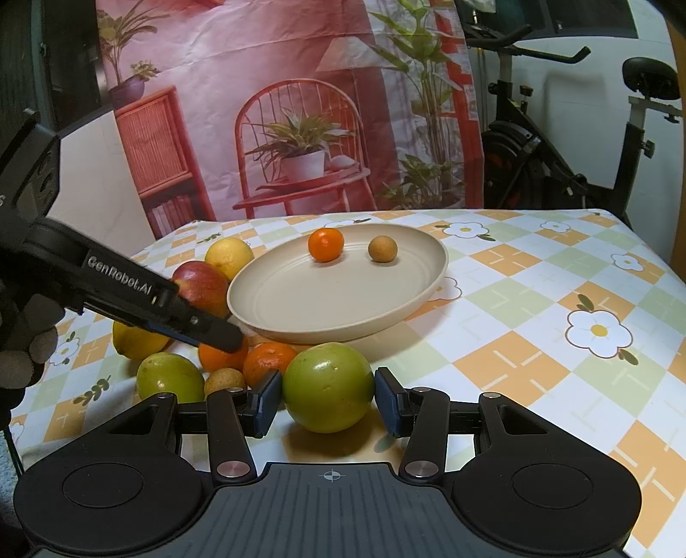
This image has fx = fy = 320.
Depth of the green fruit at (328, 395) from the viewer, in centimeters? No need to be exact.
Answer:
13 cm
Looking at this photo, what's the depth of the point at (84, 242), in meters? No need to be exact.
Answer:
0.11 m
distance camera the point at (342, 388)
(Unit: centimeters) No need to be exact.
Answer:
13 cm
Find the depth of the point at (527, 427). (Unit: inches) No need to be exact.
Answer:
3 in
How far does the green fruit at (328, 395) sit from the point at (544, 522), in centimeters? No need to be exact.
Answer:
10 cm
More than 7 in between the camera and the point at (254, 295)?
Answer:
Yes
